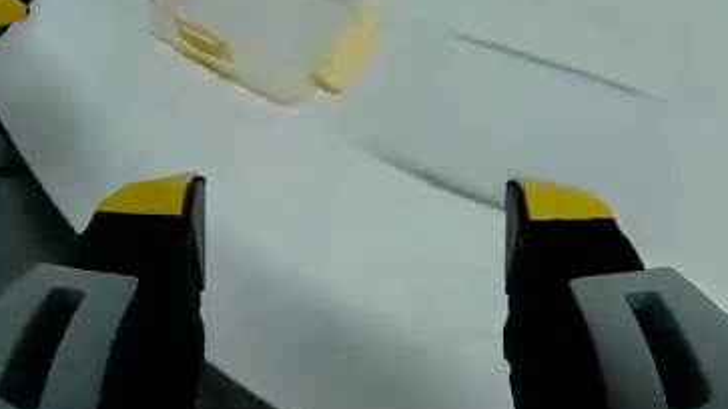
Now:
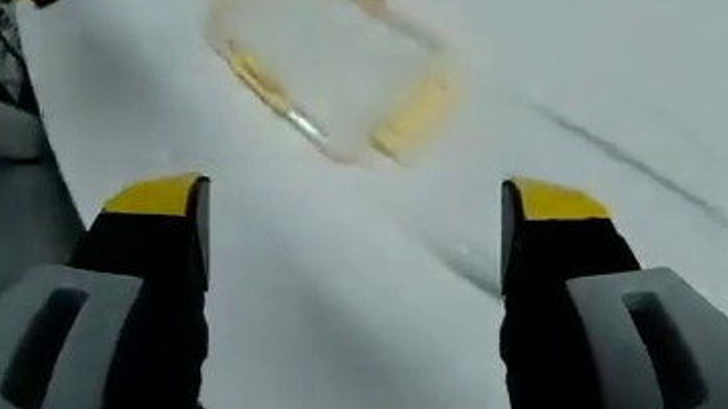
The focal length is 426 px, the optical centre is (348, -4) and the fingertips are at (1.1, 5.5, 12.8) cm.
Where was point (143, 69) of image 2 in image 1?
[98, 67]
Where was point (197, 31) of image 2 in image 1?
[143, 25]
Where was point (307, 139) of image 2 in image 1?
[256, 92]
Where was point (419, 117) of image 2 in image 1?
[351, 58]
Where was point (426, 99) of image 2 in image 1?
[355, 43]
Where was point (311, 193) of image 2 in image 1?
[268, 135]
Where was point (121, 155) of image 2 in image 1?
[88, 143]
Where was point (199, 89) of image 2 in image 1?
[152, 72]
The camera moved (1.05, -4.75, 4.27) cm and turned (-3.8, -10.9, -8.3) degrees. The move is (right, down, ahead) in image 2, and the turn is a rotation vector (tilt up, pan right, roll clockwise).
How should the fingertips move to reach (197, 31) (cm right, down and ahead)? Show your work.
Match in image 1: (143, 25)
Lens distortion: large, but it has little effect on this depth
With the camera's turn undone = (143, 25) rotated by (3.8, 10.9, 8.3) degrees = (235, -27)
Shift in y = -27 - 31 = -58 px
Pixels from centre = -27 - (-4) = -23 px
Depth = (focal length * move down - pixels from centre * move ahead) / shift = (426 * (-4.75) - (-23) * 4.27) / (-58) = (-2023.5 - (-98.21)) / (-58) = -1925.29 / (-58) = 33.2 cm
Right of the camera ~ -12.2 cm
Down from the camera ~ 2.8 cm
From the fingertips = (right, down, depth) - fingertips = (-12.2, 2.8, 33.2) - (1.1, 5.5, 12.8) = (-13.3, -2.7, 20.4) cm
Would closing now pinch that exact spot? no
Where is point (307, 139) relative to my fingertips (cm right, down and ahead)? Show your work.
Match in image 1: (256, 92)
Lens distortion: small
With the camera's turn undone = (256, 92) rotated by (3.8, 10.9, 8.3) degrees = (328, 53)
Shift in y = 53 - 139 = -86 px
Pixels from centre = 53 - (-4) = 57 px
Depth = (focal length * move down - pixels from centre * move ahead) / shift = (426 * (-4.75) - 57 * 4.27) / (-86) = (-2023.5 - 243.39) / (-86) = -2266.89 / (-86) = 26.4 cm
Right of the camera ~ -2.6 cm
Down from the camera ~ 9.2 cm
From the fingertips = (right, down, depth) - fingertips = (-2.6, 9.2, 26.4) - (1.1, 5.5, 12.8) = (-3.7, 3.7, 13.6) cm
Would closing now pinch that exact spot? no
